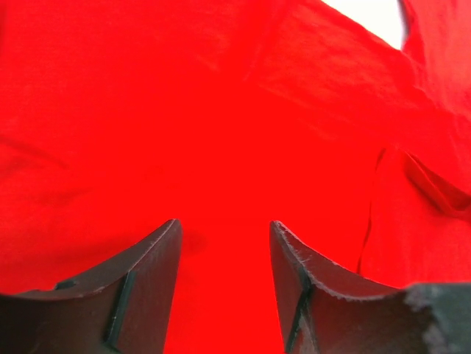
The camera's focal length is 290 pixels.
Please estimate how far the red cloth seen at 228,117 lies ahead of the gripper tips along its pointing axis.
roughly 11.1 cm
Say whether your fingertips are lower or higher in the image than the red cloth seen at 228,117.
lower
